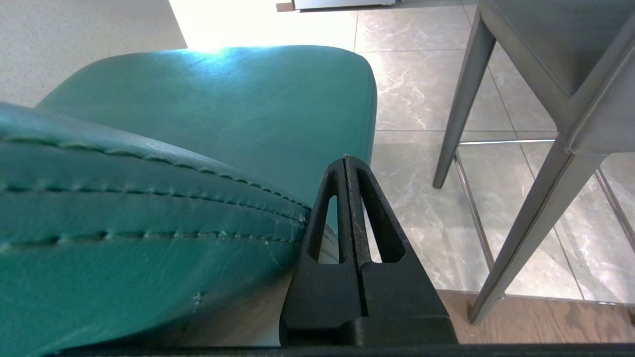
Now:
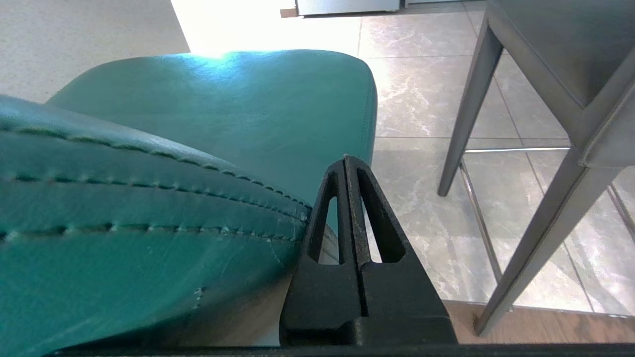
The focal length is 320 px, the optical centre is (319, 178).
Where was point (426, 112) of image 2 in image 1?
[422, 106]
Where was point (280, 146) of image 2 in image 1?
[273, 133]
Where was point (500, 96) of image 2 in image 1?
[495, 90]
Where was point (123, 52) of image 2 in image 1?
[119, 46]
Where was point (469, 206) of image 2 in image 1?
[463, 198]
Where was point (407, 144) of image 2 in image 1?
[403, 137]
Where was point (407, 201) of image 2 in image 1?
[403, 193]
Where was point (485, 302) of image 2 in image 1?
[478, 291]
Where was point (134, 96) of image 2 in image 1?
[131, 87]
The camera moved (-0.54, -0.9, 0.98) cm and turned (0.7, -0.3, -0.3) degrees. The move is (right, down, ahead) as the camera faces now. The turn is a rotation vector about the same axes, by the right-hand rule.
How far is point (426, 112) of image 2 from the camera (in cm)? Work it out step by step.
Same point in image 1: (422, 106)
Lens distortion: small
Corrected for the turn = (422, 106) rotated by (-0.7, 0.3, 0.3) degrees = (424, 111)
Shift in x = 424 − 426 = -2 px, too small to triangulate
Depth by eye ≈ 131.5 cm
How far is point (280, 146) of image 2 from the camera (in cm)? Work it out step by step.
Same point in image 1: (273, 133)
Lens distortion: small
Corrected for the turn = (273, 133) rotated by (-0.7, 0.3, 0.3) degrees = (275, 137)
Shift in y = 137 − 146 = -9 px, too small to triangulate
Depth by eye ≈ 29.0 cm
